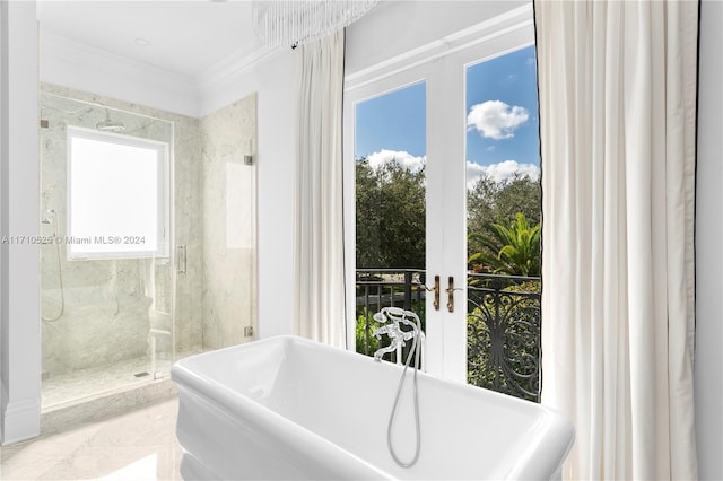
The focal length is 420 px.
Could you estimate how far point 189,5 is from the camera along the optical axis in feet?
9.12

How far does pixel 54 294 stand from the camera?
9.10ft

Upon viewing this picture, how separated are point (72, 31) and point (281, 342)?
2.88 metres

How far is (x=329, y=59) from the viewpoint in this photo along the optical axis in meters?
2.70

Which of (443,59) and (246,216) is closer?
(443,59)

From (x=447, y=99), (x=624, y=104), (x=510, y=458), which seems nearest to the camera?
(x=510, y=458)

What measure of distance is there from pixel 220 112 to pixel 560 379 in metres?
3.46

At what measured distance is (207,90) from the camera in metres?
3.96

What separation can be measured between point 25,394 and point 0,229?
1.01 m

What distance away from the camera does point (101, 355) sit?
299cm

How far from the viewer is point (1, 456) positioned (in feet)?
7.56

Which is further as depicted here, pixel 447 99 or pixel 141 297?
pixel 141 297

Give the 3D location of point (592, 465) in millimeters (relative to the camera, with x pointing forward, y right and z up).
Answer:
(1542, 852, -832)

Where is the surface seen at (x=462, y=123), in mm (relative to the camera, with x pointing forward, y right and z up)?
(2193, 531, 614)

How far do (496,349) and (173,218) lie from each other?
2.67 meters

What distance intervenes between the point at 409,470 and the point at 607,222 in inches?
46.4

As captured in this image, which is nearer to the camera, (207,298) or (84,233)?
(84,233)

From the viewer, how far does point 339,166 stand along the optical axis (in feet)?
8.78

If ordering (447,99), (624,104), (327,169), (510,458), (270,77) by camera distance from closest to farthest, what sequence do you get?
(510,458)
(624,104)
(447,99)
(327,169)
(270,77)

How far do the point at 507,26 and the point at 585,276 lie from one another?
1.25m

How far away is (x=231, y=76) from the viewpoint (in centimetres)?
369

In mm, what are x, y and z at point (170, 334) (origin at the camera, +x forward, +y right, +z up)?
(3326, -1524, -751)

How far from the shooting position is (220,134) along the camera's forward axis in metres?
3.81
